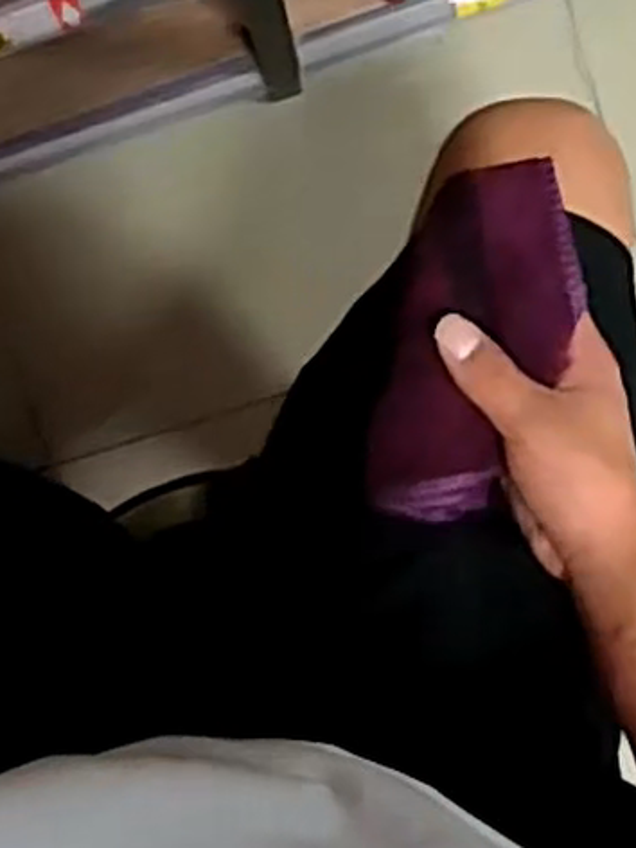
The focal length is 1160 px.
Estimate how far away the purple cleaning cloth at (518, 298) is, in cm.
53.1
